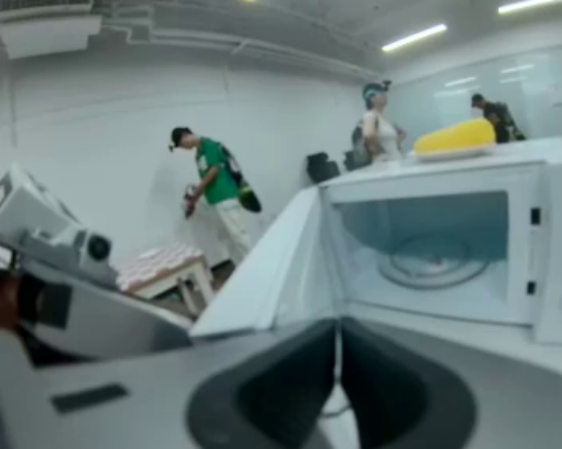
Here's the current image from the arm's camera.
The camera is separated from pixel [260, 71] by 3.40 metres.
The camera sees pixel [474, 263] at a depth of 0.36 metres.
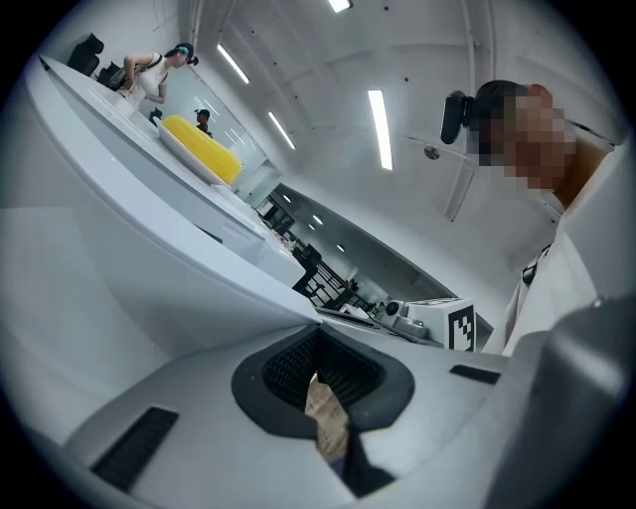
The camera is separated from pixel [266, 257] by 0.19 metres.
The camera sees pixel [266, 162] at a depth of 4.53 metres.
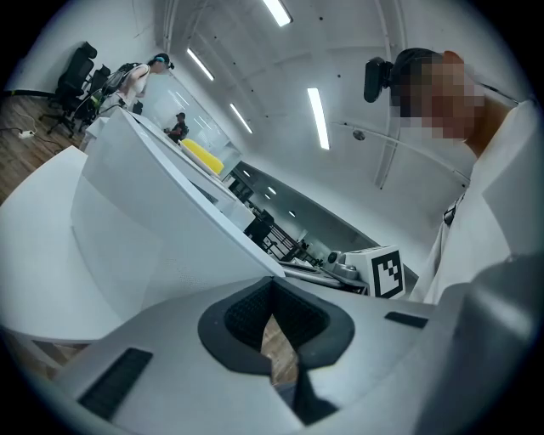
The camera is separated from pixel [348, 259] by 0.15 metres.
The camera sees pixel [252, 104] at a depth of 3.69 metres.
